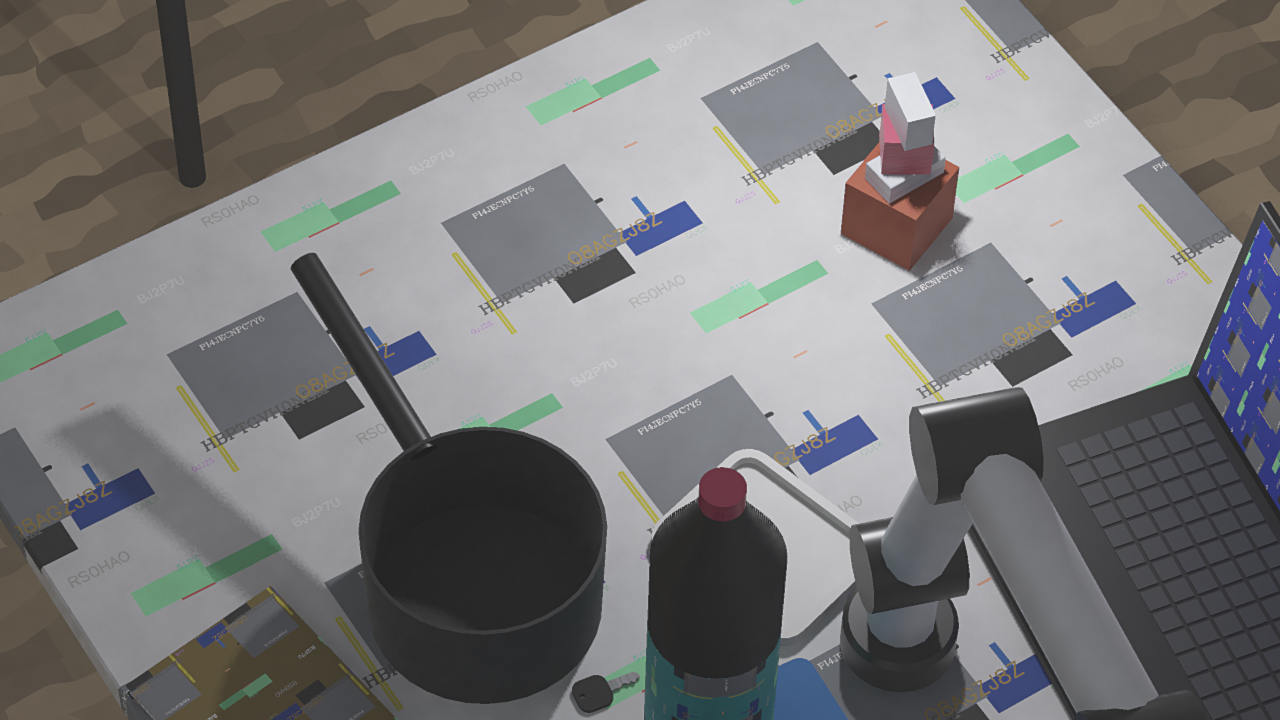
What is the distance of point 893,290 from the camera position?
2819 millimetres

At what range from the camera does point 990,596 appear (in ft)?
8.73

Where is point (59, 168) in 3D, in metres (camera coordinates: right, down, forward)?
(-0.602, -0.199, 3.911)

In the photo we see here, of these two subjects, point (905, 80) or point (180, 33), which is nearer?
point (905, 80)

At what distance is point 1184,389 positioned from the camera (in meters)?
2.75

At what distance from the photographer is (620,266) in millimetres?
2827

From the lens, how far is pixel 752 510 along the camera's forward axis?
2368 millimetres

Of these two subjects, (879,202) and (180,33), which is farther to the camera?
(180,33)

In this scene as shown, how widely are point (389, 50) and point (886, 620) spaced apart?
1.59 metres

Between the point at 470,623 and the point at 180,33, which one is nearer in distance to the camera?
the point at 470,623

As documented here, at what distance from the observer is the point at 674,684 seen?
245.8cm

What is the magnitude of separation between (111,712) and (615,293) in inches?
37.03

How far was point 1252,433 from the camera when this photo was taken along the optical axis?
2695 millimetres

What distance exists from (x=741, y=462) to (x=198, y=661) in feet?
1.37

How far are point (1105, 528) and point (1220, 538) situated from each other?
0.08 metres

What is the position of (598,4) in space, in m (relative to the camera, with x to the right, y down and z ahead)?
(-0.045, -0.383, 4.056)

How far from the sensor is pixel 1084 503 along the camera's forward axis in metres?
2.69
